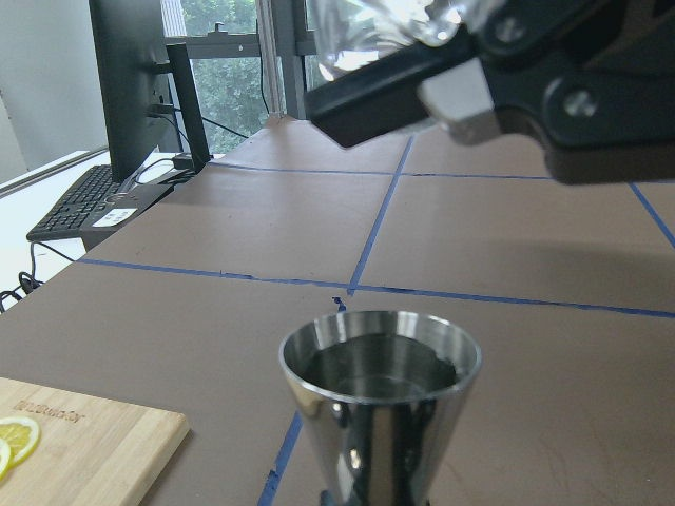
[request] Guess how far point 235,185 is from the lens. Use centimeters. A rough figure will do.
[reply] 92cm
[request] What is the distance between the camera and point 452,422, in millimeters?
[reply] 112mm
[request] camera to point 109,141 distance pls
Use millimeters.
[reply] 841mm
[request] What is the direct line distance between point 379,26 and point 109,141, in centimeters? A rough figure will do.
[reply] 85cm
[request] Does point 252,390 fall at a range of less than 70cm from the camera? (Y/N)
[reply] Y
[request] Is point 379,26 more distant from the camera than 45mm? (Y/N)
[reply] Y
